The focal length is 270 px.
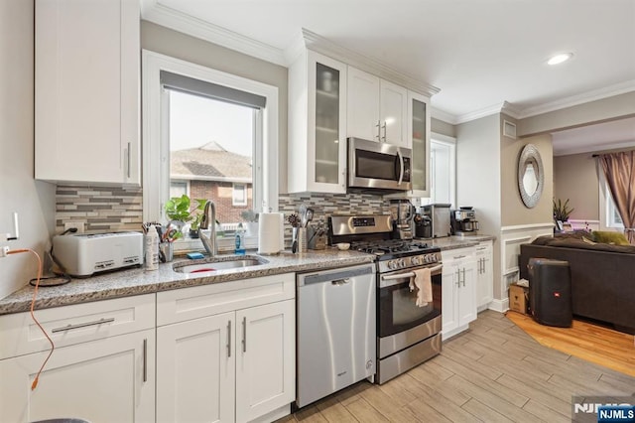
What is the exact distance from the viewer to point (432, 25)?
6.42 ft

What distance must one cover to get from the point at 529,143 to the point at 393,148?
267 cm

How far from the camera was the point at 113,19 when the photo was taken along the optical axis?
1419mm

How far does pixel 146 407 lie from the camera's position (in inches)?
48.3

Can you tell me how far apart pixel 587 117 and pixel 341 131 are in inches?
122

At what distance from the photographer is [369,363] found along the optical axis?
1.96 metres

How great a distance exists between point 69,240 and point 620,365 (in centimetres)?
394

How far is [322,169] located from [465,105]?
8.01 ft

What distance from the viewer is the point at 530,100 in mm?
3324

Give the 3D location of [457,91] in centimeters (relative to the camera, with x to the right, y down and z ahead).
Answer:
(159, -135, 307)

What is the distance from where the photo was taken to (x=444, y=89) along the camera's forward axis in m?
3.03

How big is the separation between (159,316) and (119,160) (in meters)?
0.84

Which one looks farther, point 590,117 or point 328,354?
point 590,117

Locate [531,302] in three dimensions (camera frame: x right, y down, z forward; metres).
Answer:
(2.56, 1.09, 3.25)

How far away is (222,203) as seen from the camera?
85.8 inches

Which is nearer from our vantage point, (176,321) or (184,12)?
(176,321)

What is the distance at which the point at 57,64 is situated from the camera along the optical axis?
1303mm

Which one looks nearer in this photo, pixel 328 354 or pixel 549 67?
pixel 328 354

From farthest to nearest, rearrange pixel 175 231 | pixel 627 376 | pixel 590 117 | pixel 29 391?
1. pixel 590 117
2. pixel 627 376
3. pixel 175 231
4. pixel 29 391

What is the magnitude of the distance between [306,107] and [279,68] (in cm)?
53

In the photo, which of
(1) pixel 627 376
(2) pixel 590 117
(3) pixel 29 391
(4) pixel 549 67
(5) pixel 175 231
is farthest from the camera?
(2) pixel 590 117

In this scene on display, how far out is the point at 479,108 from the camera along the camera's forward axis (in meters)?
3.55

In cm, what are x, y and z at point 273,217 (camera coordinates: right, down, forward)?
(-33, 5, 200)
